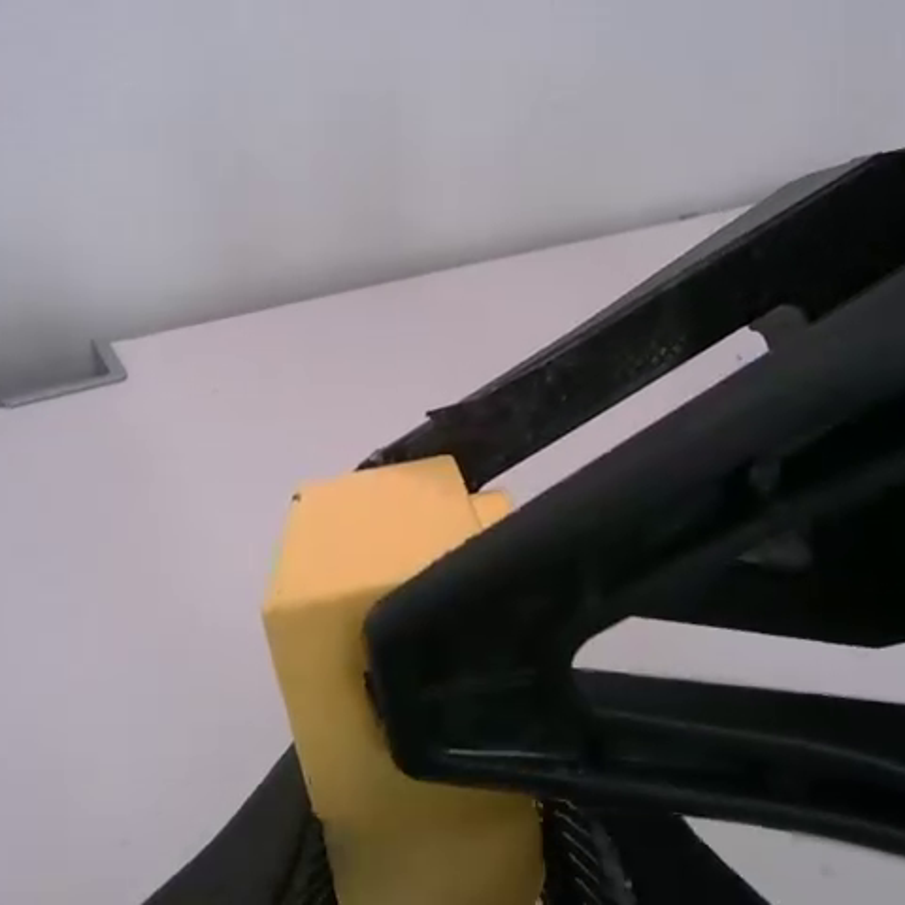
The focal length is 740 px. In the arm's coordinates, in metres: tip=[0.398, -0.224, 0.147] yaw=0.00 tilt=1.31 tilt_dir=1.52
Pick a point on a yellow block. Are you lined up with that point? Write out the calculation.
Yellow block: pixel (325, 670)
Going straight down, the gripper lands at: (449, 726)
Gap right in the picture ~ -0.017 m
Gap up in the picture ~ -0.014 m, after correcting for the viewing angle (in raw pixels, the point is above the landing spot)
Picture right, in the arm's axes = (cos(yaw), sin(yaw)) = (cos(0.00), sin(0.00)) = (1.000, 0.000)
Picture up, in the arm's axes = (-sin(yaw), cos(yaw)) = (0.000, 1.000)
Move = gap right * picture right + gap up * picture up = -0.017 * (1.000, 0.000) + (-0.014) * (0.000, 1.000) = (-0.017, -0.014) m
Target = tip + move = (0.398, -0.224) + (-0.017, -0.014) = (0.381, -0.238) m
Length of the move = sqrt((-0.017)**2 + (-0.014)**2) = 0.022 m
Lined up (within 0.02 m)? 0.022 >= 0.02, so no
